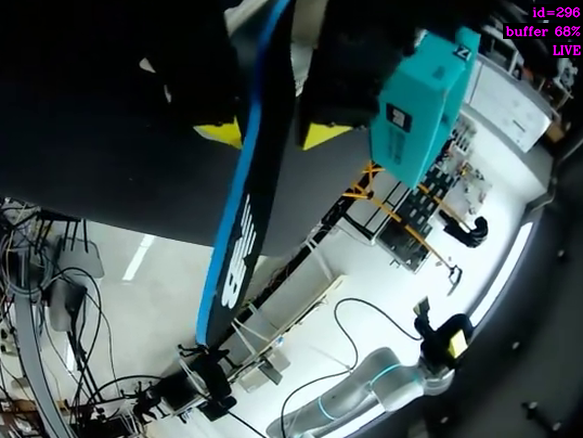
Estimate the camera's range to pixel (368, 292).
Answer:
2.74 m
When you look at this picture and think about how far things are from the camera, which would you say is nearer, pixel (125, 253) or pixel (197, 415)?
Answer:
pixel (125, 253)
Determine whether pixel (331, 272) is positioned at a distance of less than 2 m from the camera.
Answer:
no
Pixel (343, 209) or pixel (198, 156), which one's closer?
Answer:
pixel (198, 156)
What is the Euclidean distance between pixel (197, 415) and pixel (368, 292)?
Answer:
3.67 m
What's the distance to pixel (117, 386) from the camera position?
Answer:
1.83 m
